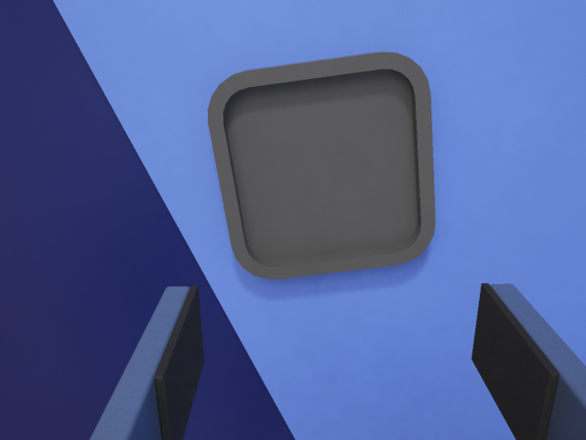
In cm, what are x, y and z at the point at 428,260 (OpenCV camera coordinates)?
(6.9, 2.1, 25.6)

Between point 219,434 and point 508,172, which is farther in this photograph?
point 219,434

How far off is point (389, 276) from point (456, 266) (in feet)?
0.113

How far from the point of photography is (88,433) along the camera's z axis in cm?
29.8

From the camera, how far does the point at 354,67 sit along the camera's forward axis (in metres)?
0.214

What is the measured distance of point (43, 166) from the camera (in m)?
0.242

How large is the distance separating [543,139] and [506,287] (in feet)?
0.498

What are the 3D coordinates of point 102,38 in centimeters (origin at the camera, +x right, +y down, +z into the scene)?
(-8.4, -8.0, 22.0)

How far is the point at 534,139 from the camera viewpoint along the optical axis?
0.235m

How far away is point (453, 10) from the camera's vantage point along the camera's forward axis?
216 mm

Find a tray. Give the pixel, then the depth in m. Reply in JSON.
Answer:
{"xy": [326, 164], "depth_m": 0.236}

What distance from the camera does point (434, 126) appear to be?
233 millimetres

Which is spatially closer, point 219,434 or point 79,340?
point 79,340

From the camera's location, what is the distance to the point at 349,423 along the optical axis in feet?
0.959

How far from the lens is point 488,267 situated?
0.258m

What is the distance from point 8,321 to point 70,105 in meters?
0.126

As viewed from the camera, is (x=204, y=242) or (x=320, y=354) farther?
(x=320, y=354)

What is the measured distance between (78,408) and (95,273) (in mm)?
89
